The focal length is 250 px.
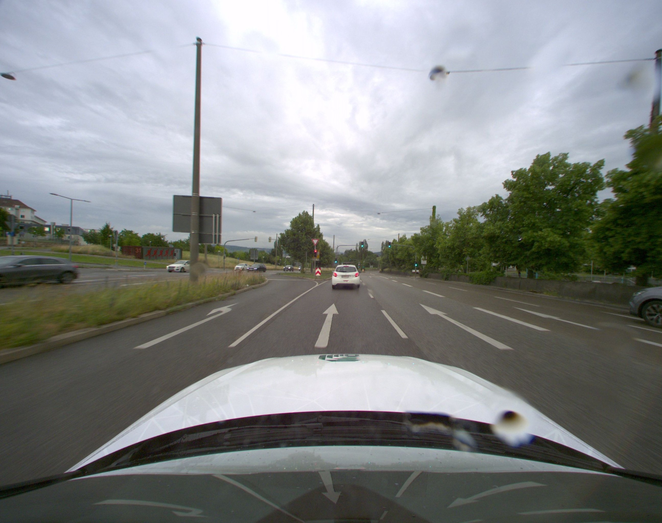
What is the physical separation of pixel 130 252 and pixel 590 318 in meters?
67.4

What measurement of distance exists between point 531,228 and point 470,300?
10.7 meters

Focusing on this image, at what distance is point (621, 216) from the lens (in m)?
10.0

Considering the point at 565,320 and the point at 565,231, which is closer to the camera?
the point at 565,320

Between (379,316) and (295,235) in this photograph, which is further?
(295,235)

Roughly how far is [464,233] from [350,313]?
25152mm

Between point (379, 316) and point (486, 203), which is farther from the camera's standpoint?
point (486, 203)

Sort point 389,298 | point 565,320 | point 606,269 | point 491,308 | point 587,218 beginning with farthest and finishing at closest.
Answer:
point 587,218 > point 606,269 > point 389,298 > point 491,308 > point 565,320

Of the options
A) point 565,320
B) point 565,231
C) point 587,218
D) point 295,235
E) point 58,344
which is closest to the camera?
point 58,344

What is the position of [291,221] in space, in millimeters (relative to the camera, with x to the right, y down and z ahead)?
(-6874, -6000, 38867)

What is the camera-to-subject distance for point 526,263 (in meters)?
17.5

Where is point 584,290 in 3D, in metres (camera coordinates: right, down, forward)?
(12.16, 1.49, 12.10)

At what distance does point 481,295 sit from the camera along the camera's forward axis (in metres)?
12.8

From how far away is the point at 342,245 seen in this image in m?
46.2

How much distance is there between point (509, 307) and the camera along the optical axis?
29.6ft

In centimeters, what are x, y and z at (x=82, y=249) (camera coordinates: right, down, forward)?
(-4934, -202, 4818)

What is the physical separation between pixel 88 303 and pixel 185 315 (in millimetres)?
2493

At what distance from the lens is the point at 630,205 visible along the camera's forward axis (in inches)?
377

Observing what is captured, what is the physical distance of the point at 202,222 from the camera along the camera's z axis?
12377 mm

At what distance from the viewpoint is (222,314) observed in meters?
7.55

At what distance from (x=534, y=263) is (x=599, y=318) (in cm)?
1069

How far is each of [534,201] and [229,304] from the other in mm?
21201

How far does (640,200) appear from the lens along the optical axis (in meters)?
8.92
